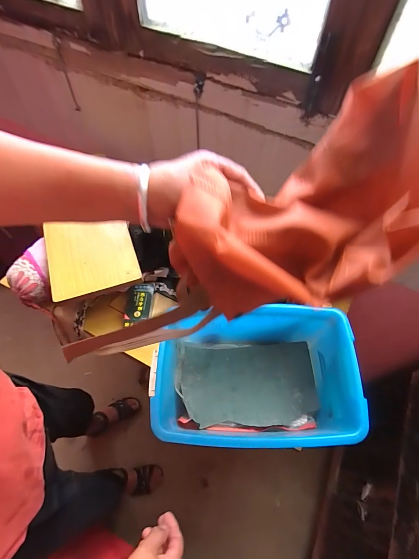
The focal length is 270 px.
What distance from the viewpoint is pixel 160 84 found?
62.8 centimetres

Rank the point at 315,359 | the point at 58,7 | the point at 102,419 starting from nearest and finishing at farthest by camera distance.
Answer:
1. the point at 315,359
2. the point at 58,7
3. the point at 102,419

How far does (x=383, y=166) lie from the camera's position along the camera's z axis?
0.882 ft

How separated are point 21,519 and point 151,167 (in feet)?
1.329

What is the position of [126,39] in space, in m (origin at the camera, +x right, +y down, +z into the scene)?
(-0.155, -0.449, 0.595)

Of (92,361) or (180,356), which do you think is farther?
(92,361)

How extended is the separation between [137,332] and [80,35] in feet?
2.182

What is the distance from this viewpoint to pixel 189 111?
63.6 cm

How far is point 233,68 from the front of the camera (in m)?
0.532

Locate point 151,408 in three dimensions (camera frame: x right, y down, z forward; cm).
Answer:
(-8.6, 19.8, 38.8)

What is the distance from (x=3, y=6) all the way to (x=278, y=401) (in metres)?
1.017

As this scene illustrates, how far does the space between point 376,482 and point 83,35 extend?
1.324m

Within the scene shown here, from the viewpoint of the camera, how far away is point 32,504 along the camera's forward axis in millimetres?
288

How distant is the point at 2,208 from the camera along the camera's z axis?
10.88 inches

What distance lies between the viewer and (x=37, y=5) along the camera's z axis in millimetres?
637

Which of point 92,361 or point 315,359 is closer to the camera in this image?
point 315,359

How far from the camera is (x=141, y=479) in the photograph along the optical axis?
984 mm

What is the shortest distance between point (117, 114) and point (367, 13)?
0.558 m

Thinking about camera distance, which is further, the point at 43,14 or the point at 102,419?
the point at 102,419

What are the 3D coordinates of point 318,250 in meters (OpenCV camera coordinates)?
(0.106, -0.024, 0.264)

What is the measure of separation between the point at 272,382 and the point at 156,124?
65.4 cm

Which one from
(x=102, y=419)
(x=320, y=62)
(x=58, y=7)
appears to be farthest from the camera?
(x=102, y=419)

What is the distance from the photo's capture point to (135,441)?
3.640ft
